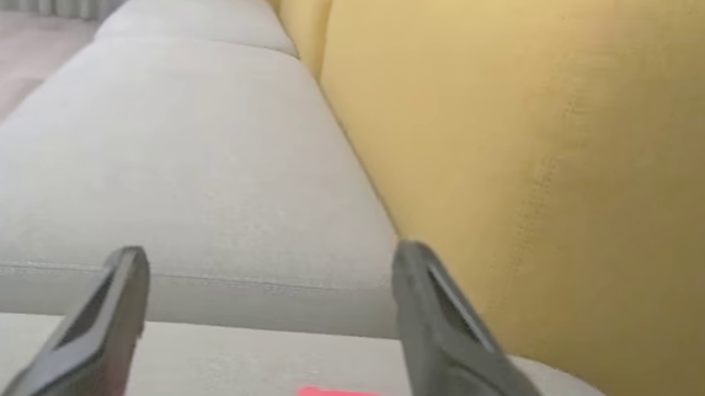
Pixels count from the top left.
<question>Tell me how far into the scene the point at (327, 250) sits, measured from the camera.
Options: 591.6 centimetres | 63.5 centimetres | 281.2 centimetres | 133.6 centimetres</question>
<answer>63.5 centimetres</answer>
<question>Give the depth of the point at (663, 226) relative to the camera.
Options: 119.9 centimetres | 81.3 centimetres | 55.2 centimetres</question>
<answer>55.2 centimetres</answer>
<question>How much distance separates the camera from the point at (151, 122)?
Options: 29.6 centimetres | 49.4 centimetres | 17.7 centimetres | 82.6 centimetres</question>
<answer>82.6 centimetres</answer>
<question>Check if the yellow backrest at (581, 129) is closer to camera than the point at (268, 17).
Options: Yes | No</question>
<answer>Yes</answer>
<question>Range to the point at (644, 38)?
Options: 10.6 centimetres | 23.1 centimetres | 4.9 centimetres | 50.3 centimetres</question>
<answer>50.3 centimetres</answer>
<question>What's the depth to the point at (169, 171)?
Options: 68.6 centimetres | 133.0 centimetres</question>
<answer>68.6 centimetres</answer>
